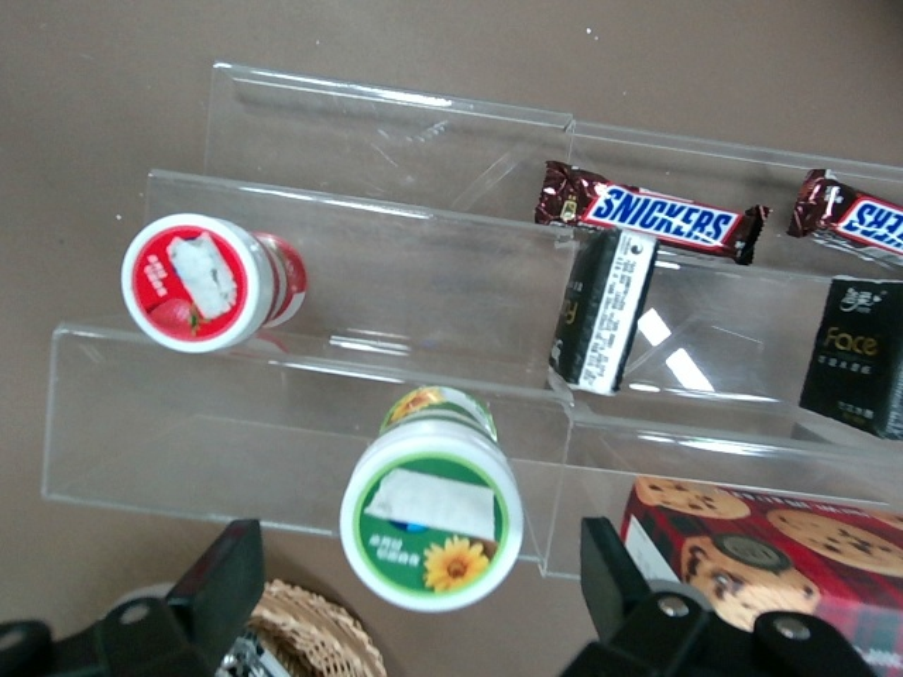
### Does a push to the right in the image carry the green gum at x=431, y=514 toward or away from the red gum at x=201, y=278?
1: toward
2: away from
2

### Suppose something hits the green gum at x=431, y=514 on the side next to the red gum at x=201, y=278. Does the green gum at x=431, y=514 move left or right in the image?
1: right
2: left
1

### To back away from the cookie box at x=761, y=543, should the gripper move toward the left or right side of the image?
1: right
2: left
2

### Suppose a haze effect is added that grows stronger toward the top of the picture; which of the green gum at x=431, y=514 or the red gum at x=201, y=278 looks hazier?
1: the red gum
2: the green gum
1

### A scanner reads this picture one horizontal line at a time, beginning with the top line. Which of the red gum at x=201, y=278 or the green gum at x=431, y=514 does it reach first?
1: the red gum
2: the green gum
1

